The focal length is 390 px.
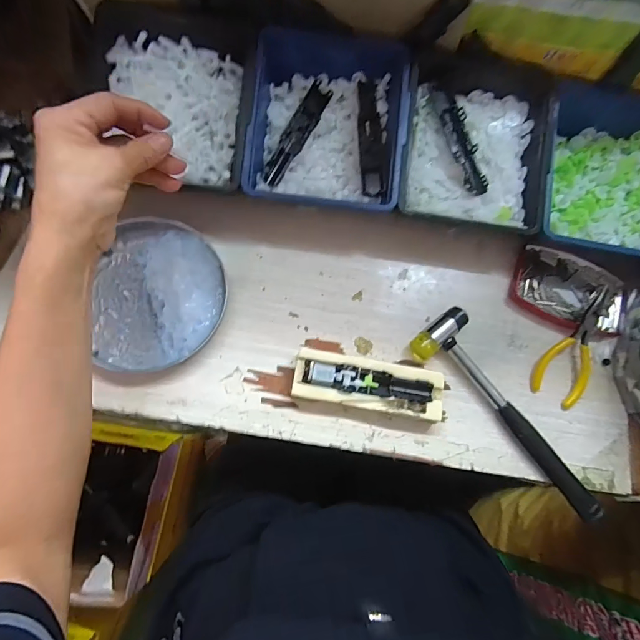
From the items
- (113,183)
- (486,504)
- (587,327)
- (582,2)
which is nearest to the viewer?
(113,183)

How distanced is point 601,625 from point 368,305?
0.532 meters

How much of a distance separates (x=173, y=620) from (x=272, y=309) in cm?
32.4

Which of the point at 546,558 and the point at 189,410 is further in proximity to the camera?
the point at 546,558

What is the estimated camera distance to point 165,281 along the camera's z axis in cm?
36.6

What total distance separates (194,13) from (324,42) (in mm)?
131

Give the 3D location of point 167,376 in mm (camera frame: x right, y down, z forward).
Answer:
(-142, 52, 365)

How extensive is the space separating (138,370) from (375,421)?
0.224 m

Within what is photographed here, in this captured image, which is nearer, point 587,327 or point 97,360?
point 97,360

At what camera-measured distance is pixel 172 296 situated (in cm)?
36.4

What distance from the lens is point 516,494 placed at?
787 mm

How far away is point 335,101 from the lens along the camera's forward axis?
404 mm

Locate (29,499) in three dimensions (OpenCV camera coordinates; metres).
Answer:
(-0.170, 0.105, 0.230)

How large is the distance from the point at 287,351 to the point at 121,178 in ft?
0.659

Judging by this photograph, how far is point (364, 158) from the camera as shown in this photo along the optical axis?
381 mm

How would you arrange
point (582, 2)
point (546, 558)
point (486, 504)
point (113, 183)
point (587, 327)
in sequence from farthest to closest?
1. point (486, 504)
2. point (546, 558)
3. point (587, 327)
4. point (582, 2)
5. point (113, 183)

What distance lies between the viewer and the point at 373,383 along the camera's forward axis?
0.357 metres

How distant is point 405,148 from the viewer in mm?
371

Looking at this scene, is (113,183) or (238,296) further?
(238,296)

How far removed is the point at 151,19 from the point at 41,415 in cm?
36.6

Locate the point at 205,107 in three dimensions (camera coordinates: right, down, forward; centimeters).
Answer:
(-11.1, -20.6, 38.1)

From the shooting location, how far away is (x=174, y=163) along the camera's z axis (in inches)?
11.62

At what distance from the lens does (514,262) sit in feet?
1.381
